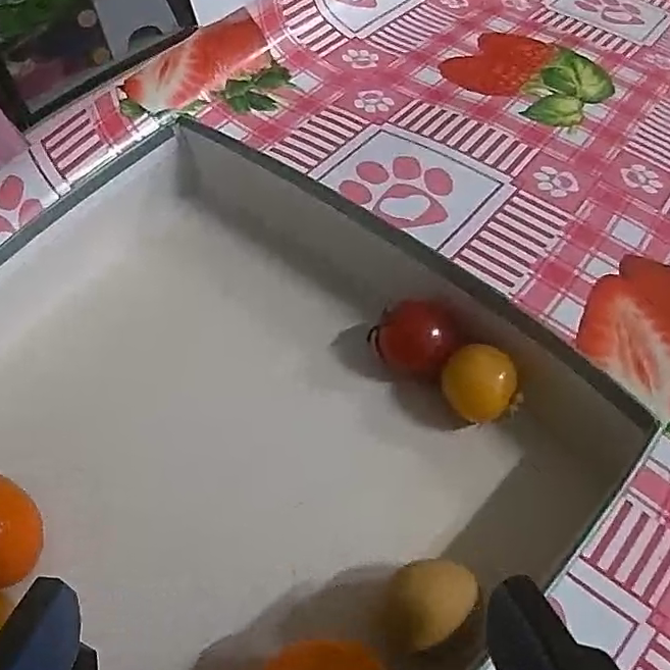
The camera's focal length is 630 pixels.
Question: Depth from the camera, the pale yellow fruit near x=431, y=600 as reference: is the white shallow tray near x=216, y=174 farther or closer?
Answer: Farther.

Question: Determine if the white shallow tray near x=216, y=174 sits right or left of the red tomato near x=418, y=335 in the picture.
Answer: Left.

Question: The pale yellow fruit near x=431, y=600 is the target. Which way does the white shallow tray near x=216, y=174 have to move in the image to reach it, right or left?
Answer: Right.

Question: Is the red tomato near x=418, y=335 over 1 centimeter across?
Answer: Yes.

